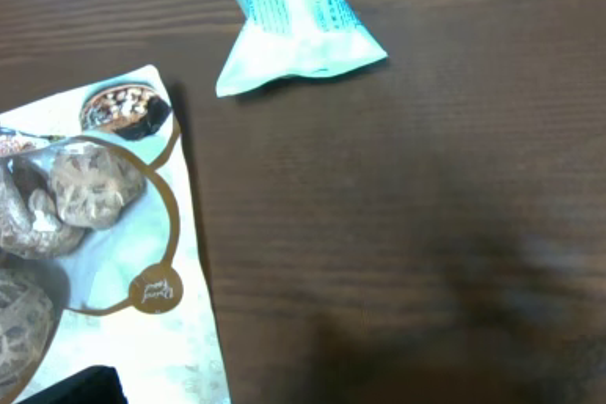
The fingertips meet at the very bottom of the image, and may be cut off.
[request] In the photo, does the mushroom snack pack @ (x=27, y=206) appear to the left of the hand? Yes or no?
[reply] Yes
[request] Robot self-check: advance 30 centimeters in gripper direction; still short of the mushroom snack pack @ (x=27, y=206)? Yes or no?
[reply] No
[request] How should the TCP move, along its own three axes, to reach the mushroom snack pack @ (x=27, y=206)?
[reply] Left 14.8 centimeters, then down 2.2 centimeters, then forward 13.1 centimeters
